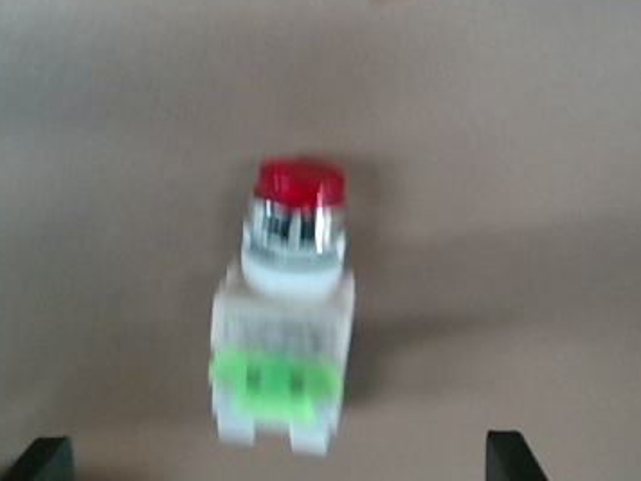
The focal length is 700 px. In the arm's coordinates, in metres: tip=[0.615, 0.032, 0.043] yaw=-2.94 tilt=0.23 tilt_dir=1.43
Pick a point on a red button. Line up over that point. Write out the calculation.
Red button: at (283, 321)
Going straight down, the gripper lands at: (300, 373)
Gap right in the image ≈ -0.004 m
Gap up in the image ≈ 0.015 m
Image right, in the arm's axes = (cos(yaw), sin(yaw)) = (cos(-2.94), sin(-2.94)) = (-0.980, -0.200)
Image up, in the arm's axes = (-sin(yaw), cos(yaw)) = (0.200, -0.980)
Move = gap right · image right + gap up · image up = -0.004 · (-0.980, -0.200) + 0.015 · (0.200, -0.980) = (0.007, -0.014) m
New position = tip + move = (0.615, 0.032) + (0.007, -0.014) = (0.622, 0.018) m
Length of the move = √(0.007² + (-0.014)²) = 0.016 m
Lined up already (within 0.02 m)? 0.016 < 0.02, so yes
